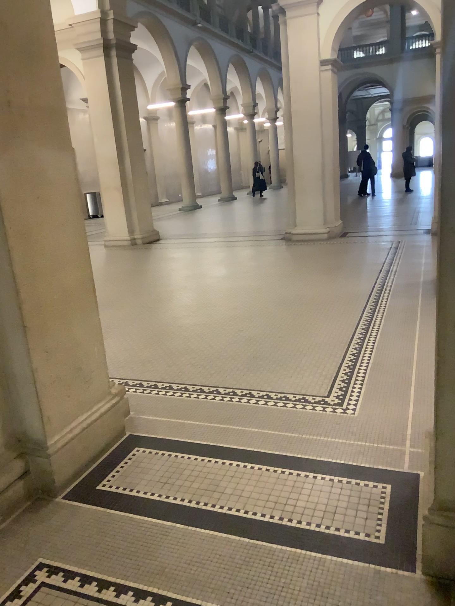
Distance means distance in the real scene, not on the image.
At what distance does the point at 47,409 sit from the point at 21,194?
1.03 metres

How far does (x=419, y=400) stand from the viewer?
10.0 feet

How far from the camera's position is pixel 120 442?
2.91 metres

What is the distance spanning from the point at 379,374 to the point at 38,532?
7.70 feet

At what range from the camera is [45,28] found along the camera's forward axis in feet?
7.70

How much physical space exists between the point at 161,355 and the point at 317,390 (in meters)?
1.45

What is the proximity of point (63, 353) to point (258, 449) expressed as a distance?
1.15 meters

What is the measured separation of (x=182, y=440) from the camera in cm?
289

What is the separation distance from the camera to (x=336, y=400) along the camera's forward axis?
10.5 feet

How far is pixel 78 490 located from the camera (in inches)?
97.6

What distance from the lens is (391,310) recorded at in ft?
15.7

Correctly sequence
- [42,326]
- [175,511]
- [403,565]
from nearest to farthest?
1. [403,565]
2. [175,511]
3. [42,326]

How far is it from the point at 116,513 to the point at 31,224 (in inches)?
54.4

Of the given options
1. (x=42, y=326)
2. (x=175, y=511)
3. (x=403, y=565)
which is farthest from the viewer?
(x=42, y=326)

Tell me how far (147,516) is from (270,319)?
2.80 metres

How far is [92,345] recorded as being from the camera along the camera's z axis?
281 cm

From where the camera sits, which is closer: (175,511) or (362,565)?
(362,565)

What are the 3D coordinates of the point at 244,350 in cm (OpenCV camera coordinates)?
(15, 45, 417)

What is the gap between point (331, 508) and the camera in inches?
86.5

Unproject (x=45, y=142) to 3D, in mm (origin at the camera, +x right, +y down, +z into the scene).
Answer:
(-863, -735, 2385)

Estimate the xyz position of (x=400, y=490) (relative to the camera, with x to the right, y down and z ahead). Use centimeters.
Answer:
(79, 88, 228)

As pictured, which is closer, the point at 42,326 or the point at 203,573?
the point at 203,573

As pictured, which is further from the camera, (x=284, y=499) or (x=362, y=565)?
(x=284, y=499)
